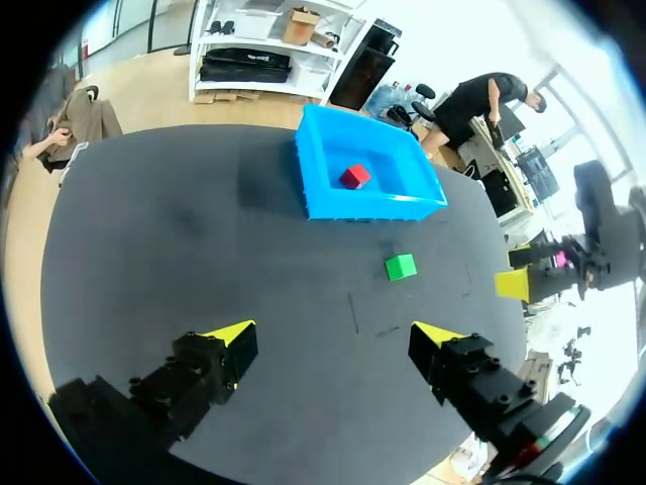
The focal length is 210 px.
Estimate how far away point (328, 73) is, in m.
1.232
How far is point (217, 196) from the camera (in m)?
0.233
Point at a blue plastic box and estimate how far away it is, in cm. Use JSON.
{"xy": [335, 140], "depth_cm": 33.3}
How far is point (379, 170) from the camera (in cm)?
36.9
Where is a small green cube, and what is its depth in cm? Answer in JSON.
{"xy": [400, 267], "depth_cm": 27.6}
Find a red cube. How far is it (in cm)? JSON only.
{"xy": [355, 177], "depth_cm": 29.3}
